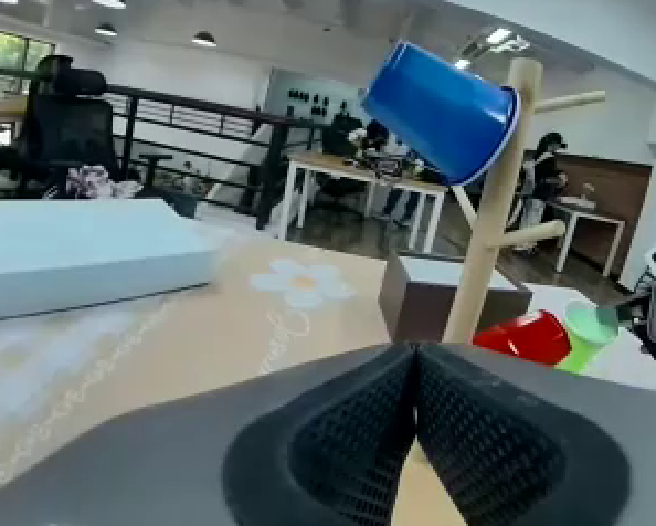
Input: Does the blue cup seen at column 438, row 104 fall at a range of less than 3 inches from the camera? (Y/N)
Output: N.
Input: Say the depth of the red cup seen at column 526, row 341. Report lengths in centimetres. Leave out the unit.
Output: 23.2
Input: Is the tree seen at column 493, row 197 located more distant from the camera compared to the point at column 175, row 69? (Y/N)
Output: N.
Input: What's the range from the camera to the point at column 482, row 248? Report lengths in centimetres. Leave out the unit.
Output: 20.4
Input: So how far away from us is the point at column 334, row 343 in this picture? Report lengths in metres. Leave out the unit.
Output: 0.453
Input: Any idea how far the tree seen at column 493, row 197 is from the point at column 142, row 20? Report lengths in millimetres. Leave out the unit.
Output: 6253
